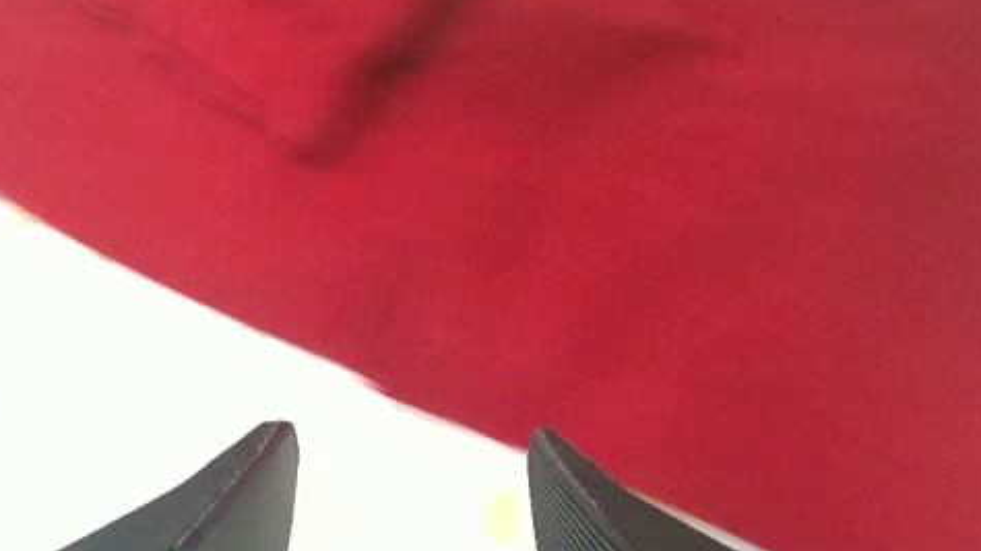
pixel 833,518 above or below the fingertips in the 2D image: Below.
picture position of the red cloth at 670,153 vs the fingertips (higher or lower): Higher.
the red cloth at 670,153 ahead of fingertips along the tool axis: 10 cm.
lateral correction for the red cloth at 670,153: Right.
